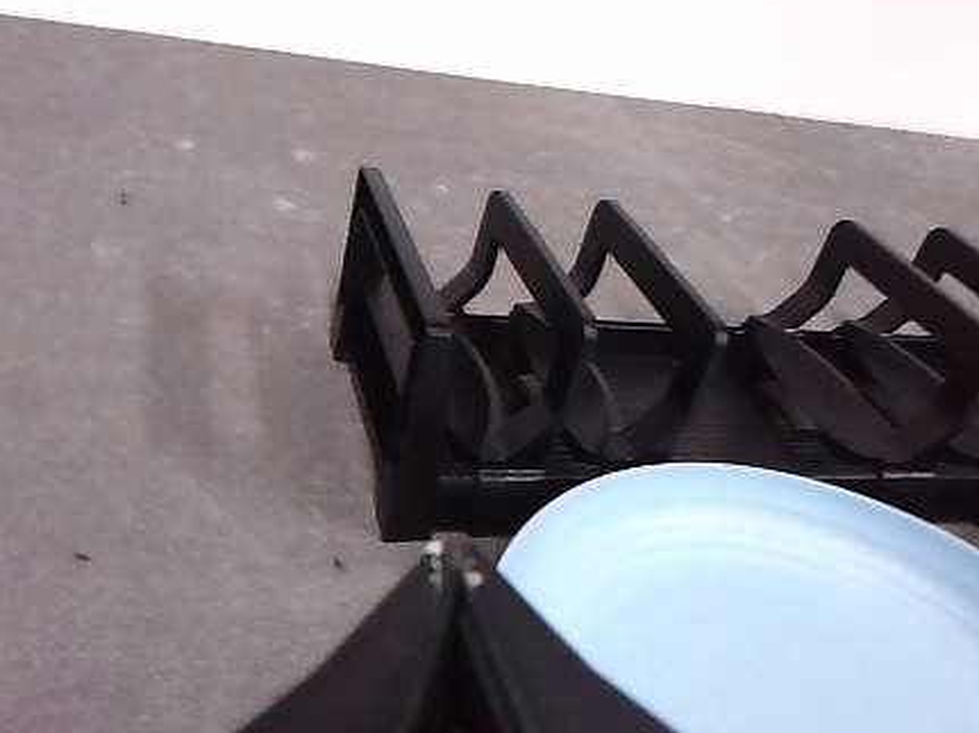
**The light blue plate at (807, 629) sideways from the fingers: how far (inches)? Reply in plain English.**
In the left-right direction, the light blue plate at (807, 629) is displaced from the claw by 4.4 inches right.

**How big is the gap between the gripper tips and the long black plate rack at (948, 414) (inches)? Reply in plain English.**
Measured from the fingertips, the long black plate rack at (948, 414) is 12.0 inches away.

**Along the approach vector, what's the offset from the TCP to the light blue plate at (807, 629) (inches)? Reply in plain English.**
Depth-wise, along the approach, the light blue plate at (807, 629) lies in front of the fingers by 6.5 inches.

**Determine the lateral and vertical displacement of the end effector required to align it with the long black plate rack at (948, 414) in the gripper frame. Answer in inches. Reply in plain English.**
To line the gripper up with the long black plate rack at (948, 414) in its own frame, it should move 7.1 inches right and 3.0 inches down.

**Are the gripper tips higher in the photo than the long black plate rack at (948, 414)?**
No.

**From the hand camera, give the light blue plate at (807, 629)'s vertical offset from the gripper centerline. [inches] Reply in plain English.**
For the arm to point straight at the light blue plate at (807, 629), its up/down shift in the gripper's own frame is 4.8 inches down.

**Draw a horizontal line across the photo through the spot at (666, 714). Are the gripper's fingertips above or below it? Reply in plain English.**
In the photo, the gripper's fingertips are above the spot at (666, 714).

